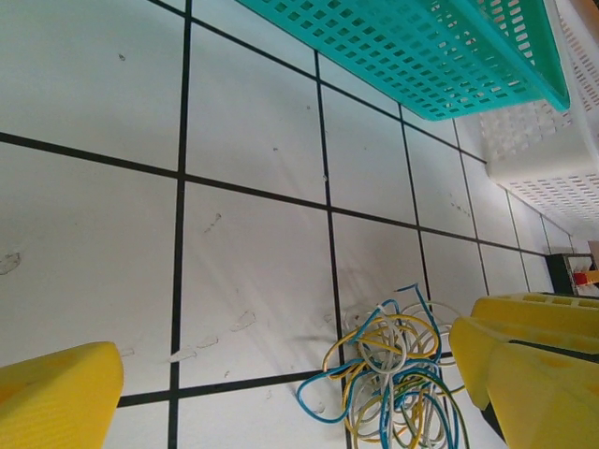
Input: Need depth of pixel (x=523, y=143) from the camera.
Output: around 37.9 cm
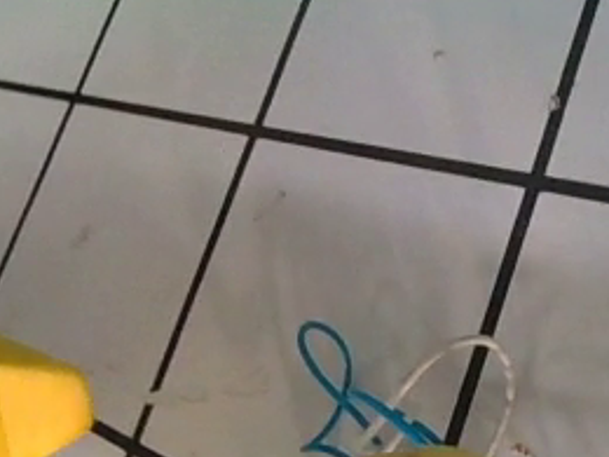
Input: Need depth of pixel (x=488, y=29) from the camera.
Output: around 24.4 cm
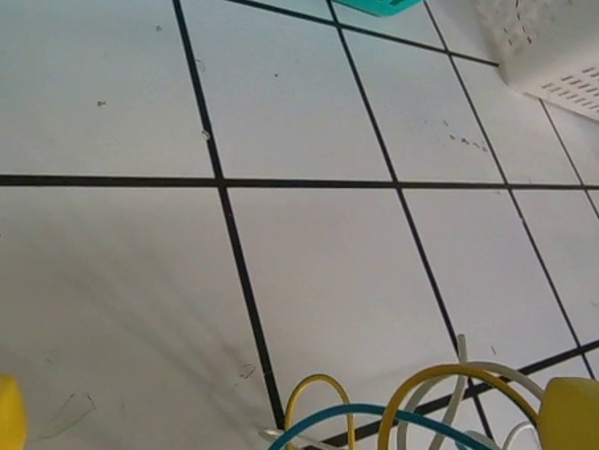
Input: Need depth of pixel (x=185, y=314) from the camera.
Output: around 17.0 cm
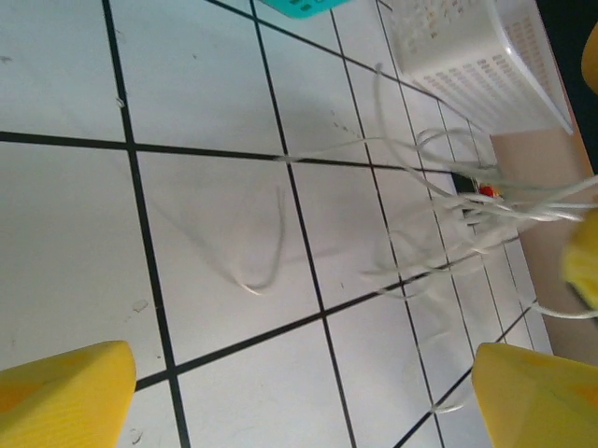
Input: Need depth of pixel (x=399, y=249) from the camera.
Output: around 31.0 cm
